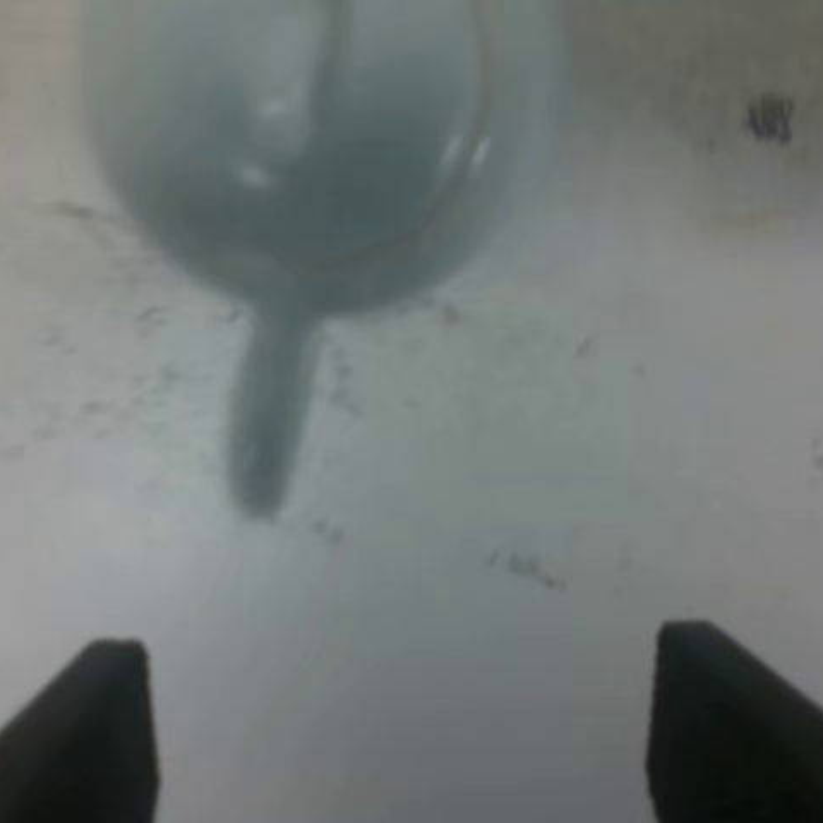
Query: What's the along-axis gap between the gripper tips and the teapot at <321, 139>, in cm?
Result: Around 10.3 centimetres
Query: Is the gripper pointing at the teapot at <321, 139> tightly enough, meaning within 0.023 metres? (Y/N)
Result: N
